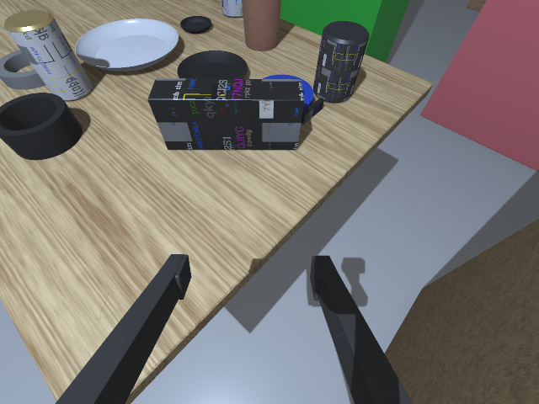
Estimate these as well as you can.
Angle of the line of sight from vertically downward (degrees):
34
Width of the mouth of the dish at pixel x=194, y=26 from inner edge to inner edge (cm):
6.3
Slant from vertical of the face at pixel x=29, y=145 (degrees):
0
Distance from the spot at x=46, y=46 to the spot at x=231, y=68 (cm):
29.9
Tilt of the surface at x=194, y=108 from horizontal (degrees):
90
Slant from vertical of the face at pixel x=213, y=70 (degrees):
90
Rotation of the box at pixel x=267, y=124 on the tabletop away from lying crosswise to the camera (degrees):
1
